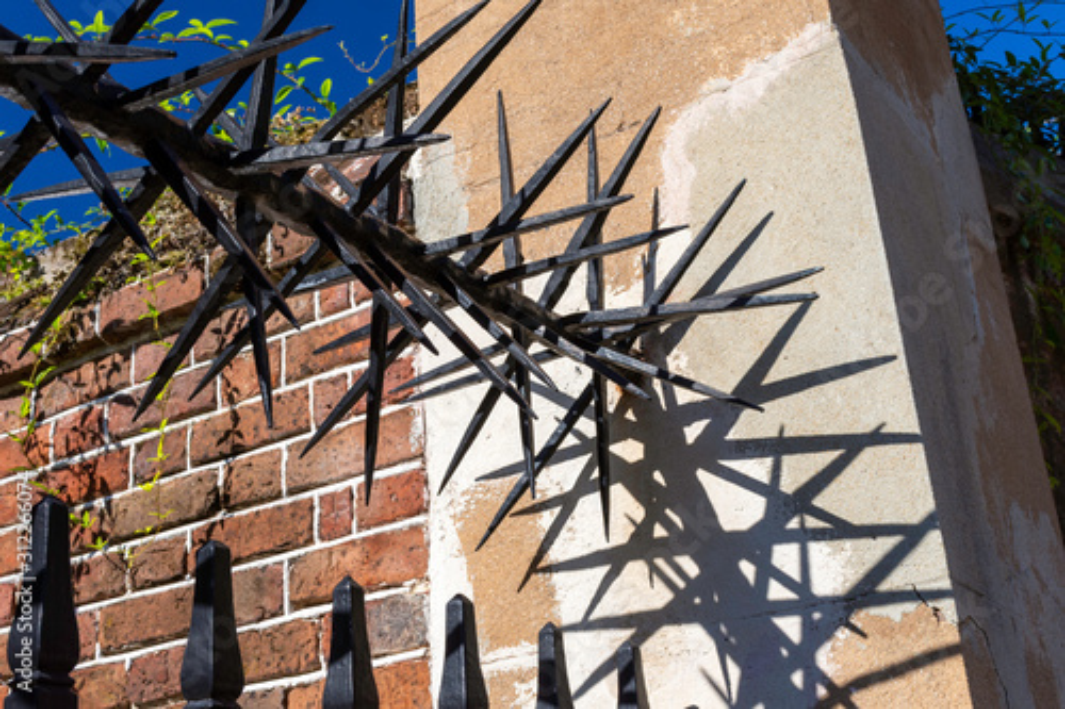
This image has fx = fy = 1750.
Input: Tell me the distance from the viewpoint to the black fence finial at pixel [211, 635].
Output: By my estimate, the black fence finial at pixel [211, 635] is 1.72 metres from the camera.
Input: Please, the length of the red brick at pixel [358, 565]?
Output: The actual length of the red brick at pixel [358, 565] is close to 0.19 metres.
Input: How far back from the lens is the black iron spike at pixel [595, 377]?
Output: The black iron spike at pixel [595, 377] appears at a camera distance of 2.15 metres.
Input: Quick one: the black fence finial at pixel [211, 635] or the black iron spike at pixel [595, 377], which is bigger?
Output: The larger object between the black fence finial at pixel [211, 635] and the black iron spike at pixel [595, 377] turns out to be the black iron spike.
